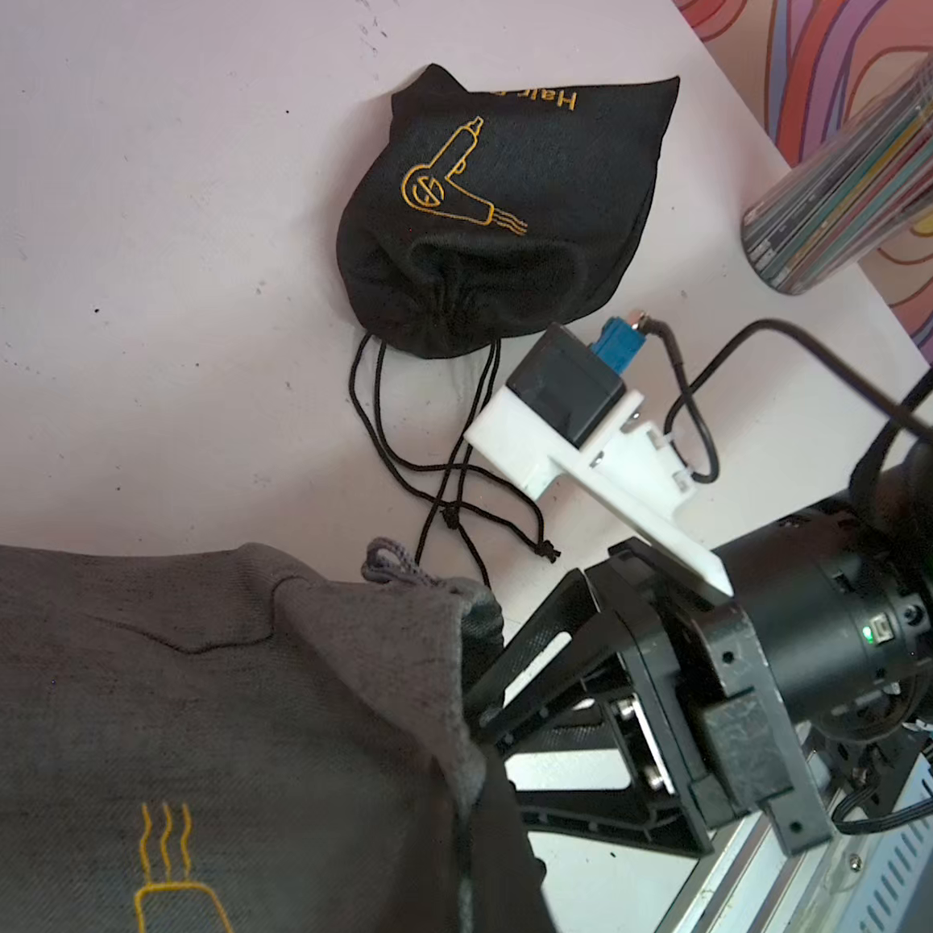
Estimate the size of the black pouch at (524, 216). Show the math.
True size ≈ 17.8 cm
Edges: (346, 207), (643, 223)
Size in pixels = sqrt((643 - 346)^2 + (223 - 207)^2) = 297 px
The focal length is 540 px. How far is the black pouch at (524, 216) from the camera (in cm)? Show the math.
Depth = focal length * true size / size in pixels = 540 * 17.8 / 297 = 32.4 cm
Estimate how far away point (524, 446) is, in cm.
16.9
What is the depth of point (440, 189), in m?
0.299
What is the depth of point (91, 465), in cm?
26.0
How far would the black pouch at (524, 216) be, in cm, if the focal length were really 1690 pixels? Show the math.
Depth = focal length * true size / size in pixels = 1690 * 17.8 / 297 = 101.3 cm
